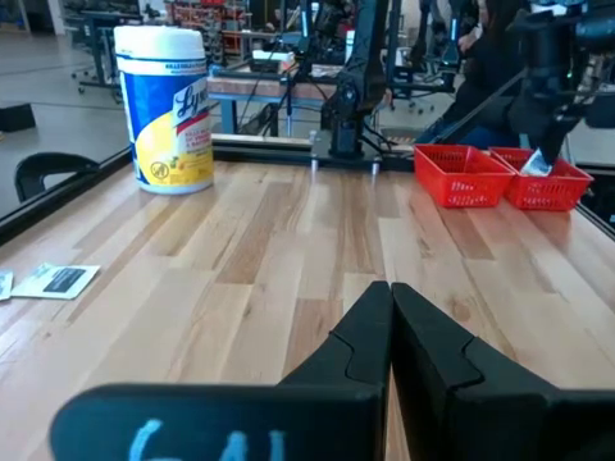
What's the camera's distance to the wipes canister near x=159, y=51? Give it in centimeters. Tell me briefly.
From the viewpoint of this photo, the wipes canister near x=159, y=51 is 50.1 cm away.
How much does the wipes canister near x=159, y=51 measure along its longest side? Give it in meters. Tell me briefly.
At its longest, the wipes canister near x=159, y=51 measures roughly 0.210 m.
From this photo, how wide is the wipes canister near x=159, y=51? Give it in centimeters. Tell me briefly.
The wipes canister near x=159, y=51 is approximately 10.3 cm in width.
